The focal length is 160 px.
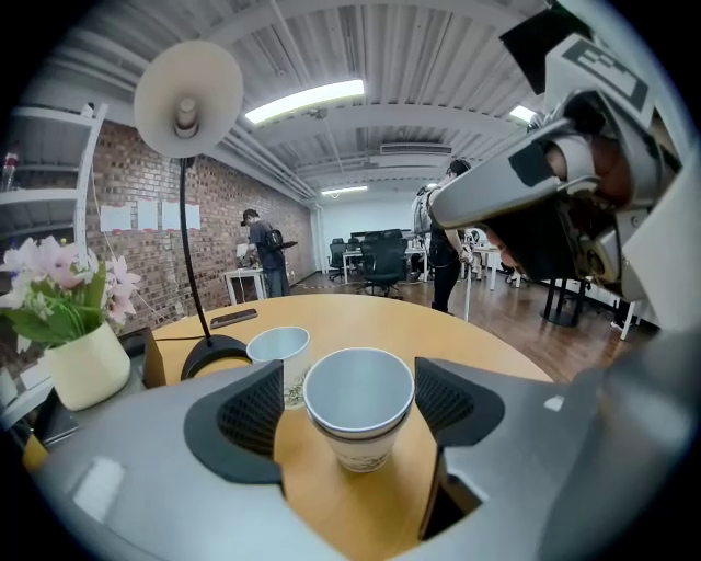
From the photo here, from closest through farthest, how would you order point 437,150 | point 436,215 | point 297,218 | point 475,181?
point 475,181, point 436,215, point 437,150, point 297,218

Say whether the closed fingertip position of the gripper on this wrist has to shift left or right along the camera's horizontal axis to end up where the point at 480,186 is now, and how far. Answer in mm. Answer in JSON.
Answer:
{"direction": "right", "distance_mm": 62}

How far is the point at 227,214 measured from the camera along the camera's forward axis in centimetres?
189.3

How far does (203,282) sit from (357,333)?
206.0 cm

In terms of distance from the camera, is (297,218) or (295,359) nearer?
(295,359)

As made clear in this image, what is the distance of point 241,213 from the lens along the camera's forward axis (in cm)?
217.1

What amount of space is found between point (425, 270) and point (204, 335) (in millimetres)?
3792

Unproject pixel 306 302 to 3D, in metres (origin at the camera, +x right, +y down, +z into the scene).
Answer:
(-0.154, 0.082, 0.583)

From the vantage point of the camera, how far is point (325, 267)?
524.9 cm

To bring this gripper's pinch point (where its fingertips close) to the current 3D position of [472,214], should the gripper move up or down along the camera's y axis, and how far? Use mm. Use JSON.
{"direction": "up", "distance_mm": 91}

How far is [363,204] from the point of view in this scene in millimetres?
4602

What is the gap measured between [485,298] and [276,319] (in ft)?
10.192

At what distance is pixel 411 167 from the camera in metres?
3.056

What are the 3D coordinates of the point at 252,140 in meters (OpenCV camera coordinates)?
(-1.282, -1.865, 1.614)

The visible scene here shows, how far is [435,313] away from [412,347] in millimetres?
166

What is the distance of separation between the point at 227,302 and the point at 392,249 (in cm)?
246.1

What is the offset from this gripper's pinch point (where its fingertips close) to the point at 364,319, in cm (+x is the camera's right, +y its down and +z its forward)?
(3.2, 4.8, 31.2)

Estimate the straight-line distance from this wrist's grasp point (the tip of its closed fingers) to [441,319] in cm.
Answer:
33.8

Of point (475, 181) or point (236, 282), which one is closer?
point (475, 181)

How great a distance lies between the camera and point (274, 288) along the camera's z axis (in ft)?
6.318

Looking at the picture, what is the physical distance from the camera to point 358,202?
460.1cm

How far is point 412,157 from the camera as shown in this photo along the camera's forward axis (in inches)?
99.95

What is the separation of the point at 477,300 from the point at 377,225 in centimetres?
338.4

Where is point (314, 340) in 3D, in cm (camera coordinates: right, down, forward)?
(-7.2, 12.8, 33.6)

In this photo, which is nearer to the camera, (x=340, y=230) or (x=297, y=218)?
(x=297, y=218)

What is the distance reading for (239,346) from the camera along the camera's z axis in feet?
0.899

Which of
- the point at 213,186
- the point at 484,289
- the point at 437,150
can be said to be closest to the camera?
the point at 213,186
